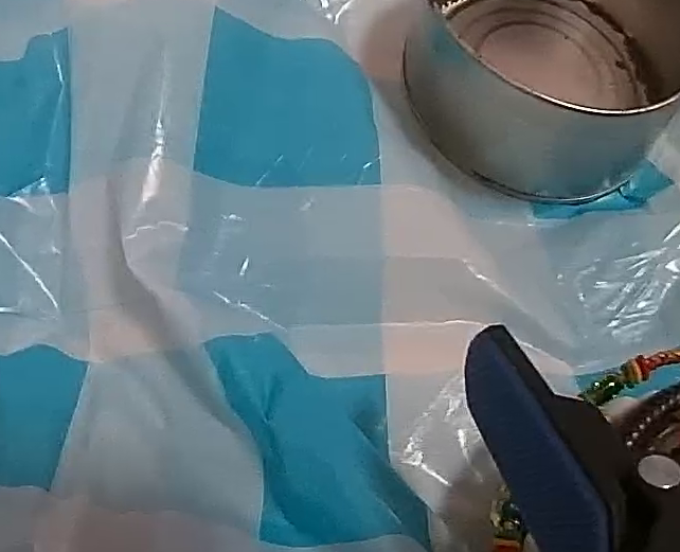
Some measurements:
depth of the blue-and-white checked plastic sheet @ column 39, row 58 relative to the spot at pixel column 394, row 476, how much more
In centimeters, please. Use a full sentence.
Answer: Behind the spot at pixel column 394, row 476, at a greater camera distance, sits the blue-and-white checked plastic sheet @ column 39, row 58, by 3.8 cm.
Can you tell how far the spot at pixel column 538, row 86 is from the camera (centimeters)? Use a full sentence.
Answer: As far as I can tell, the spot at pixel column 538, row 86 is 22.1 cm from the camera.
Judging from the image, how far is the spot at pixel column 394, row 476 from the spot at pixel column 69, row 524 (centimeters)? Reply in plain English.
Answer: Straight-line distance, the spot at pixel column 394, row 476 to the spot at pixel column 69, row 524: 7.5 cm.
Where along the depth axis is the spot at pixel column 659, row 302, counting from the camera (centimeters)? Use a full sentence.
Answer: The camera's distance to the spot at pixel column 659, row 302 comes out to 18.6 cm.
